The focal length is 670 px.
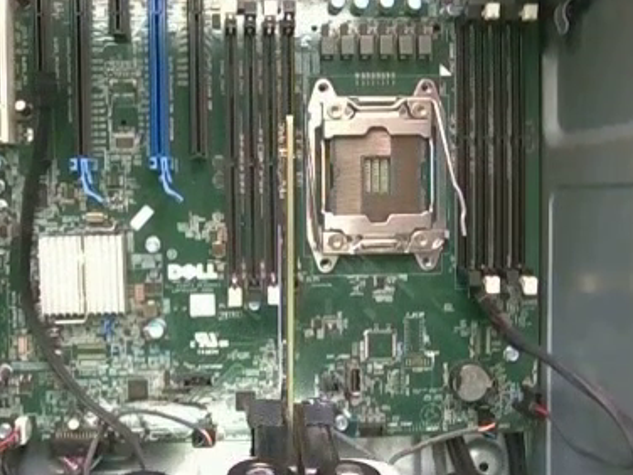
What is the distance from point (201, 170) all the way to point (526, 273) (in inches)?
7.16

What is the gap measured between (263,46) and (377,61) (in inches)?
2.46

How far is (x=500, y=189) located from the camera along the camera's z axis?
37.1 cm

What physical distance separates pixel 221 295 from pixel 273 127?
9.5 cm

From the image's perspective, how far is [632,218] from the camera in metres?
0.301

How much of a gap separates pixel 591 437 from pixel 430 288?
10.5 centimetres

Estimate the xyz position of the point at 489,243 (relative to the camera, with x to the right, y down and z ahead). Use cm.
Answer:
(9.3, 0.3, 37.0)

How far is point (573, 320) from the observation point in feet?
1.158

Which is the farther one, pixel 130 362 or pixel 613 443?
pixel 130 362

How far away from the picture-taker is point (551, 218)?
371 mm

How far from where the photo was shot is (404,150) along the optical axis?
36.3 cm

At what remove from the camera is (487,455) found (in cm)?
40.0

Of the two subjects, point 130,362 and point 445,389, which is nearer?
point 130,362

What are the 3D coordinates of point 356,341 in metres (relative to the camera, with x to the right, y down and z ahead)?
(0.021, 0.056, 0.369)

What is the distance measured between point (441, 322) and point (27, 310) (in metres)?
0.224

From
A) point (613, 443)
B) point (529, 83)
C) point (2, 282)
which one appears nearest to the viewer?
point (613, 443)

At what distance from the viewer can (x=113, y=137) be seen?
1.132 ft

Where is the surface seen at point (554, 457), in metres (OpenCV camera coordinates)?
(0.128, 0.119, 0.374)

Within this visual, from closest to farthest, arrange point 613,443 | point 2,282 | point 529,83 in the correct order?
1. point 613,443
2. point 2,282
3. point 529,83

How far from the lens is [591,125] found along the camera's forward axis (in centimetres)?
33.3

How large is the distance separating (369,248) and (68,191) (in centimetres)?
16.4

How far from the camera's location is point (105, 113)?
34.4 cm

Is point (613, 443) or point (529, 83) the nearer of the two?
point (613, 443)
